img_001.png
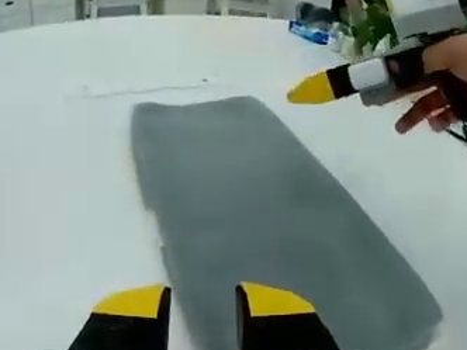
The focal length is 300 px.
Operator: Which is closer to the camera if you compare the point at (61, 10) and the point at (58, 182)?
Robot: the point at (58, 182)
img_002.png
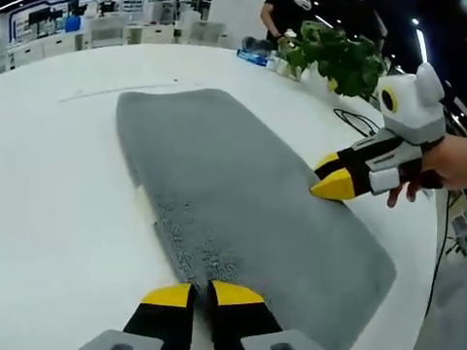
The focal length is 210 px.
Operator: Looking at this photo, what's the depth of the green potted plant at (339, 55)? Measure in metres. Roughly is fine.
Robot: roughly 0.52 meters
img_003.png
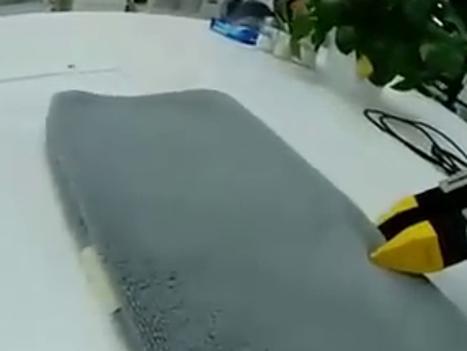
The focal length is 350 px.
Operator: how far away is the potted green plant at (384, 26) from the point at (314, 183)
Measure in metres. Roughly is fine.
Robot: roughly 0.48 meters
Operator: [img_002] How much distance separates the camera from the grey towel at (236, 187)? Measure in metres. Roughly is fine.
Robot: roughly 0.18 meters
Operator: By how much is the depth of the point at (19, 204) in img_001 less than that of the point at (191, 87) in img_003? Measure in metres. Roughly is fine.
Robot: 0.19 meters
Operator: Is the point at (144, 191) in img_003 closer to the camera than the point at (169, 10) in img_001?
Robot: yes
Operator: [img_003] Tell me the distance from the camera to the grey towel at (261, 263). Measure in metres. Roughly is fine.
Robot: roughly 0.17 meters
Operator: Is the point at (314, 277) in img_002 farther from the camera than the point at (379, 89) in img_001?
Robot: no
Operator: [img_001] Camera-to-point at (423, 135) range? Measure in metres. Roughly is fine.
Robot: roughly 0.47 meters
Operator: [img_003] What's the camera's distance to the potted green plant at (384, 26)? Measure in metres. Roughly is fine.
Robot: roughly 0.56 meters
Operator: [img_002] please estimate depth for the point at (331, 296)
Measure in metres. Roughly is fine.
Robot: roughly 0.12 meters
